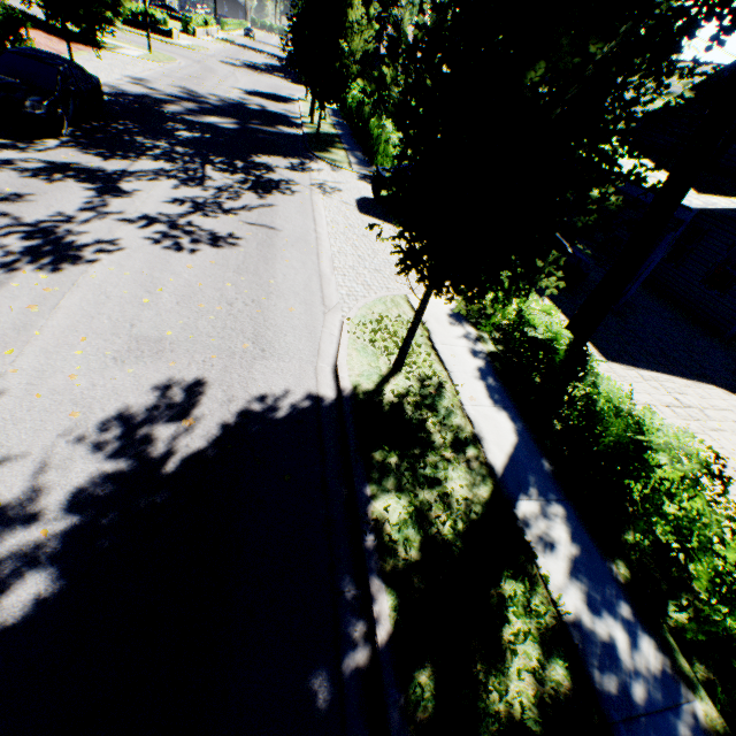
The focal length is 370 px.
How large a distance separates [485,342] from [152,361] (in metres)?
6.40

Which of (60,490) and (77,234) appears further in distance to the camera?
(77,234)

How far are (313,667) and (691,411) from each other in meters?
9.43

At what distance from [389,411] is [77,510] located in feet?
12.9

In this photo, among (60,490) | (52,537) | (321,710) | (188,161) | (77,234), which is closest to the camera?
(321,710)

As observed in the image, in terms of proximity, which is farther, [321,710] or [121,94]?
[121,94]

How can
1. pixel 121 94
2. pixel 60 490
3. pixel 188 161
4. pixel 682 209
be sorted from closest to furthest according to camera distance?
pixel 60 490
pixel 682 209
pixel 188 161
pixel 121 94

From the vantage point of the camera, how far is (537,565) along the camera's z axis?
447 centimetres

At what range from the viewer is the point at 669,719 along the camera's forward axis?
3.61m

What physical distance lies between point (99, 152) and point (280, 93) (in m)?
23.7

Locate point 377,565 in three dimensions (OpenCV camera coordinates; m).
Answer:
(0.11, 2.14, 3.99)

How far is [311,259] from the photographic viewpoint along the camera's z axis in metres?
9.12

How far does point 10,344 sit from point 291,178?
10991mm

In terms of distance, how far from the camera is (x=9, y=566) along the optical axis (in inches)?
129

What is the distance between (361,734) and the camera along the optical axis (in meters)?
3.06

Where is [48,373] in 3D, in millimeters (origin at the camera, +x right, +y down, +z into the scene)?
(-4221, 68, 4867)

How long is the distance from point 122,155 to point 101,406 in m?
10.3

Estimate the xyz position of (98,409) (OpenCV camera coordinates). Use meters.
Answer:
(-3.41, 0.53, 4.65)

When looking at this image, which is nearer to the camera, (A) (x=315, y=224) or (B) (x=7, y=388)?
(B) (x=7, y=388)

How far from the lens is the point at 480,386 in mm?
6855

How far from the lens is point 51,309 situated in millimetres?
5715

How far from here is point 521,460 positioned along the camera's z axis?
571cm

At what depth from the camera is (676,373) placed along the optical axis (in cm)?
957
